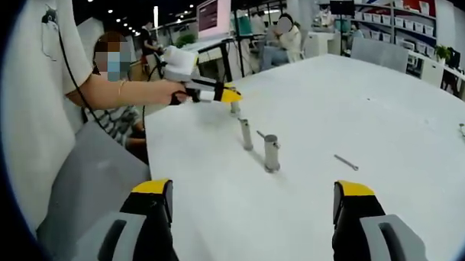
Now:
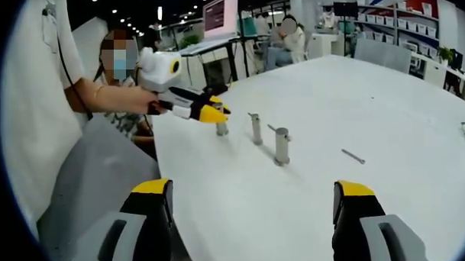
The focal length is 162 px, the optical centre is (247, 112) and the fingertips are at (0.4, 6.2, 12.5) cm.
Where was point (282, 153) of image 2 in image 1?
[272, 160]
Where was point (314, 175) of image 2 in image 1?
[306, 182]
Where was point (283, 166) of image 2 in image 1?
[273, 173]
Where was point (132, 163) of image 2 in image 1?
[124, 168]
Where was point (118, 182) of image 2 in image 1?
[112, 186]
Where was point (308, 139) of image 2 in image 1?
[299, 144]
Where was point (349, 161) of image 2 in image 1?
[342, 167]
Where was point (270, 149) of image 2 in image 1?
[260, 155]
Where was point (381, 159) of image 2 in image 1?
[376, 164]
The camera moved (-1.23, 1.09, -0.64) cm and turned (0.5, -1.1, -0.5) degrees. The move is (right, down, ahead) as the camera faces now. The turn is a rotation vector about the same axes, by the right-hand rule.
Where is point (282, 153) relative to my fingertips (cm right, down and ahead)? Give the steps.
In image 1: (272, 160)
Lens distortion: small
Corrected for the turn = (272, 160) rotated by (-0.5, 1.1, 0.5) degrees = (275, 162)
Parallax in y = 162 - 153 = 9 px, too small to triangulate
Estimated depth ≈ 24.5 cm
Right of the camera ≈ 5.5 cm
Down from the camera ≈ 6.6 cm
Offset = (right, down, depth) - fingertips = (5.5, 6.6, 24.5) - (0.4, 6.2, 12.5) = (5.1, 0.4, 12.0) cm
Is that point where the fingertips would close? no
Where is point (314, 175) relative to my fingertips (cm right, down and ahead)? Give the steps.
In image 1: (306, 182)
Lens distortion: large, but it has little effect on this depth
Corrected for the turn = (306, 182) rotated by (-0.5, 1.1, 0.5) degrees = (309, 185)
Parallax in y = 185 - 175 = 10 px
Pixels from centre = 185 - 112 = 73 px
Depth = (focal length · move down - pixels from centre · move ahead) / parallax = (162 · 1.09 - 73 · (-0.64)) / 10 = (176.58 - (-46.72)) / 10 = 223.3 / 10 = 22.3 cm
Right of the camera ≈ 10.5 cm
Down from the camera ≈ 10.0 cm
Offset = (right, down, depth) - fingertips = (10.5, 10.0, 22.3) - (0.4, 6.2, 12.5) = (10.1, 3.8, 9.8) cm
Is that point where the fingertips would close? no
